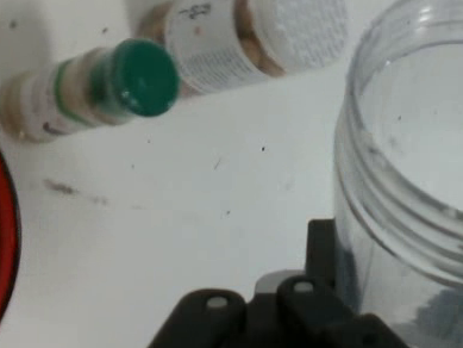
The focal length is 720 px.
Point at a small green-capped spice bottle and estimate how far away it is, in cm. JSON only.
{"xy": [104, 87], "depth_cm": 32.5}
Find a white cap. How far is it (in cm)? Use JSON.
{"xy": [296, 5], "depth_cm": 39.0}
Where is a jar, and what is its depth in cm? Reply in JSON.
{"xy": [268, 23], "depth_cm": 37.9}
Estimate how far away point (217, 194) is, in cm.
49.0
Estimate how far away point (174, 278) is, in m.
0.457
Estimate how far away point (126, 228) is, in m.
0.434
